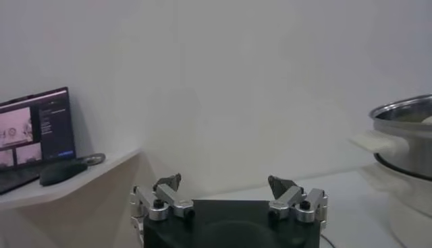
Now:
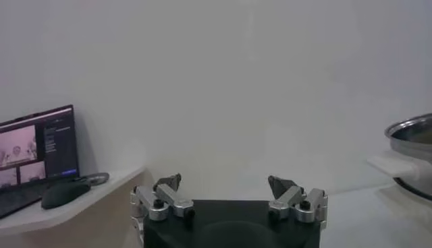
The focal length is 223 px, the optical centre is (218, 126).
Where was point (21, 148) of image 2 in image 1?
[17, 130]
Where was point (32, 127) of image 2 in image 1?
[27, 108]
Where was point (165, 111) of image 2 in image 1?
[160, 94]
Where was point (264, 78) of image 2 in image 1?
[259, 62]
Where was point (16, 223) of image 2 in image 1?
[17, 198]
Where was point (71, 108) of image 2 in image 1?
[66, 90]
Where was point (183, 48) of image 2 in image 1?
[178, 31]
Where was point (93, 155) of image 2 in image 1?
[89, 137]
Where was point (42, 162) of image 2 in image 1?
[39, 144]
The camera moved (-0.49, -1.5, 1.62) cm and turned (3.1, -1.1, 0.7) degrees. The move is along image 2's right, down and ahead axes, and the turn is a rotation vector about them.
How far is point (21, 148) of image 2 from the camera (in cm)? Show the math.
Match in image 1: (17, 130)
Lens distortion: small
Corrected for the turn = (17, 130) rotated by (-3.1, 1.1, -0.7) degrees = (24, 144)
Disparity in y = 144 − 148 = -4 px, too small to triangulate
Depth by eye ≈ 78.3 cm
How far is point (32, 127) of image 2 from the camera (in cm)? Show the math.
Match in image 1: (27, 108)
Lens distortion: small
Corrected for the turn = (27, 108) rotated by (-3.1, 1.1, -0.7) degrees = (35, 123)
Disparity in y = 123 − 127 = -4 px, too small to triangulate
Depth by eye ≈ 78.5 cm
